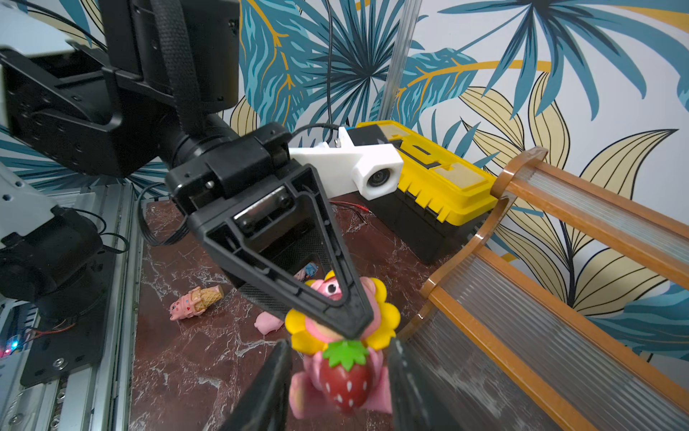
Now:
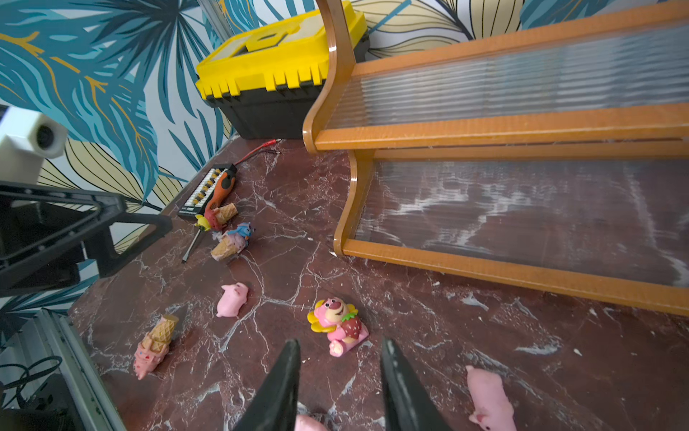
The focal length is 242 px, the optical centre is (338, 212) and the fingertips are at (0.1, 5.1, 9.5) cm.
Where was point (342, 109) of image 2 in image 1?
[454, 271]
